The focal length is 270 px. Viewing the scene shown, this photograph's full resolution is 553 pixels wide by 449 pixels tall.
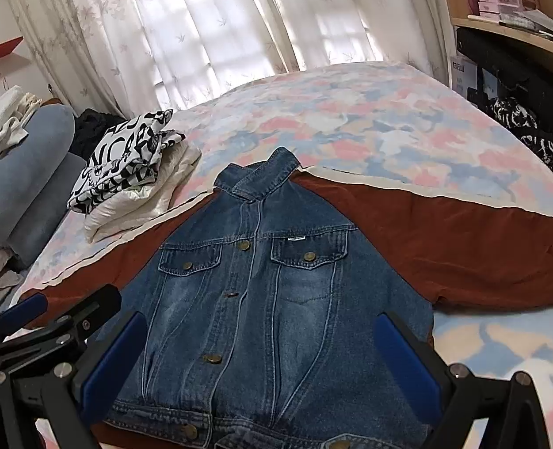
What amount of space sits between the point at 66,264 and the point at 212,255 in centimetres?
49.0

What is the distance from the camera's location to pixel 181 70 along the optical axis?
1281 millimetres

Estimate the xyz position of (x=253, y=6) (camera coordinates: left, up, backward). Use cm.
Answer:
(9.1, 108.9, -102.0)

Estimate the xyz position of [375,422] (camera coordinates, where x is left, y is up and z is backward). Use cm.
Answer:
(-9.4, -17.8, -18.5)

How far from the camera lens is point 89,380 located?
5.6 centimetres

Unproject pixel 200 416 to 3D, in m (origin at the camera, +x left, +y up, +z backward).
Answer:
(0.072, -0.189, -0.208)

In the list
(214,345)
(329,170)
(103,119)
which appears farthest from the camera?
(103,119)

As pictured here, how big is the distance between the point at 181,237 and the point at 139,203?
173mm

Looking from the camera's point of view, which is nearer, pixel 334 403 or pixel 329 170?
pixel 334 403

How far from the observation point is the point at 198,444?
0.619 ft

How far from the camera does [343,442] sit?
0.525ft

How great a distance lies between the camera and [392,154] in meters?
0.52

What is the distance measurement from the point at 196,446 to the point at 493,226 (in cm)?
47.1

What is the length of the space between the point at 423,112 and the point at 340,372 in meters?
0.67

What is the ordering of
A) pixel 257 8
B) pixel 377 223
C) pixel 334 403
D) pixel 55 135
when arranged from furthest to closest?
pixel 257 8 > pixel 55 135 > pixel 377 223 > pixel 334 403

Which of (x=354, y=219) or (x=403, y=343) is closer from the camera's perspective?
(x=403, y=343)

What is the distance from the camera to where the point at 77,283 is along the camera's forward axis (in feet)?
1.57

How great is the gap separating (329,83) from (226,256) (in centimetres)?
85.3

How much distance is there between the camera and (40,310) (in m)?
0.15

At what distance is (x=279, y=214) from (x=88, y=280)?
0.43 m

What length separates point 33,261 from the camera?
0.69m

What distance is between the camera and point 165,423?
210mm
